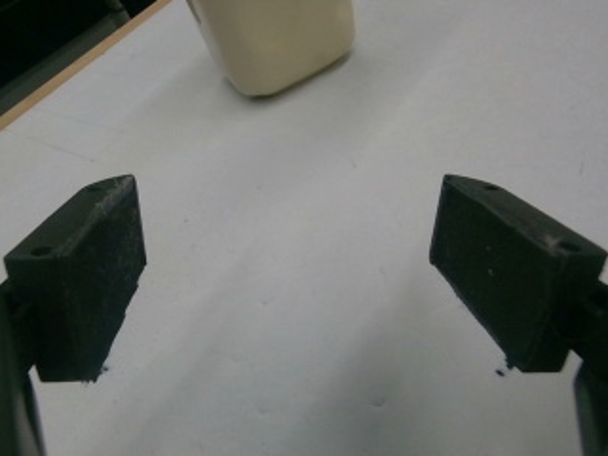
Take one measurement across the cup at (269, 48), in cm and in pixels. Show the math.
Real size: about 8.3 cm
Edge pixels: (209, 48), (350, 48)
Size in pixels = 350 - 209 = 141 px
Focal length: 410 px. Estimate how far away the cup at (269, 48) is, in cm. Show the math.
Distance = focal length * real size / size in pixels = 410 * 8.3 / 141 = 24.1 cm
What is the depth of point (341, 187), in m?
0.18
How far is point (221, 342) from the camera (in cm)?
15.3
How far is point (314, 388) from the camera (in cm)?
13.2
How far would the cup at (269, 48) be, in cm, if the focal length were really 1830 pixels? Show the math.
Distance = focal length * real size / size in pixels = 1830 * 8.3 / 141 = 107.7 cm
